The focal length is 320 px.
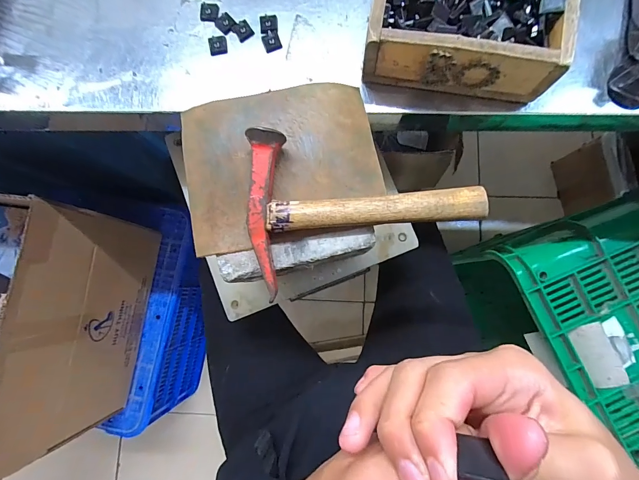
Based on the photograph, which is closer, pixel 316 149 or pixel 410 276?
pixel 316 149

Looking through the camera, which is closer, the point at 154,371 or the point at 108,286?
the point at 108,286

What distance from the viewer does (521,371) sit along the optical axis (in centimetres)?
14.5

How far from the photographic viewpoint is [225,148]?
310 millimetres

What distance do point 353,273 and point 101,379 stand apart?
61.8 centimetres

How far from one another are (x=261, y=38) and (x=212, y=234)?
0.231 m

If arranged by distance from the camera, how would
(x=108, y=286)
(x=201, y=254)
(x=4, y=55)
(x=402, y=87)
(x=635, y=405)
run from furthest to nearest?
(x=108, y=286) > (x=635, y=405) > (x=4, y=55) > (x=402, y=87) > (x=201, y=254)

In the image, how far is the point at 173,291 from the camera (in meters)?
0.845

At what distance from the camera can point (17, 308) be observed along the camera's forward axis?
47.9 centimetres

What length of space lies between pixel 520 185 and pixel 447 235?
1.203 ft

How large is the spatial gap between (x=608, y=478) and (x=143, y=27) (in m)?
0.520

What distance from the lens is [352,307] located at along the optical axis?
108.7cm

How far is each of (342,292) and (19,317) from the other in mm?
810

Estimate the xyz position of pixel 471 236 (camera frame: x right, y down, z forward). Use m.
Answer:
(0.530, -0.012, 1.116)

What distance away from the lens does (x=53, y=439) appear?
583 mm

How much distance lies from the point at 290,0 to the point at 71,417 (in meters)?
0.795

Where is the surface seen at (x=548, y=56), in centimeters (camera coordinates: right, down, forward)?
(19.8, -15.8, 27.7)

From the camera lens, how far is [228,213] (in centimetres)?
30.1

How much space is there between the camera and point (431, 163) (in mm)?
860

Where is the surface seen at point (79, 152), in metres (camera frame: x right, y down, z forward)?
(-0.496, -0.181, 0.662)

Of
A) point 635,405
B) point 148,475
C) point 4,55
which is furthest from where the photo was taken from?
point 148,475

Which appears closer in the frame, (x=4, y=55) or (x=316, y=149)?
(x=316, y=149)

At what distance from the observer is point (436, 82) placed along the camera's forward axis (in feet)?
1.063
